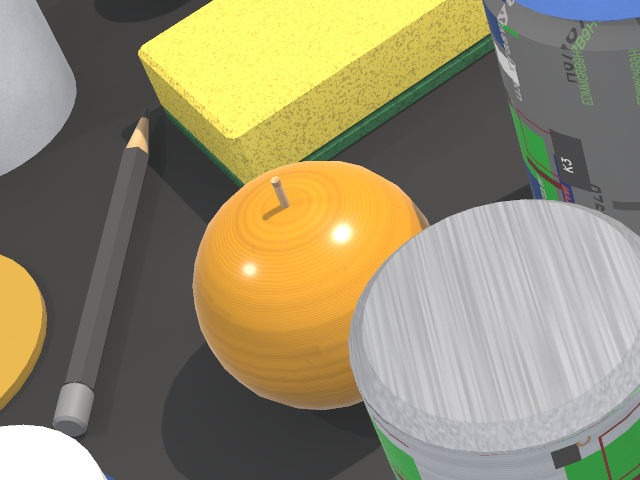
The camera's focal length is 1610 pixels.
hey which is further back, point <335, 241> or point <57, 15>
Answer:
point <57, 15>
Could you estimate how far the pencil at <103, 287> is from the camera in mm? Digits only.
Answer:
524
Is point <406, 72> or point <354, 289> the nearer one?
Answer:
point <354, 289>
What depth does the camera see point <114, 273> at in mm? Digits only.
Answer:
531
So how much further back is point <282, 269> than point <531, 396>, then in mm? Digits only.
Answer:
126
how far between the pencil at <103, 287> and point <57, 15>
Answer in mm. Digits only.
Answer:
174
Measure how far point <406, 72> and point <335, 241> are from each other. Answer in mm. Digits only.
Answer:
132
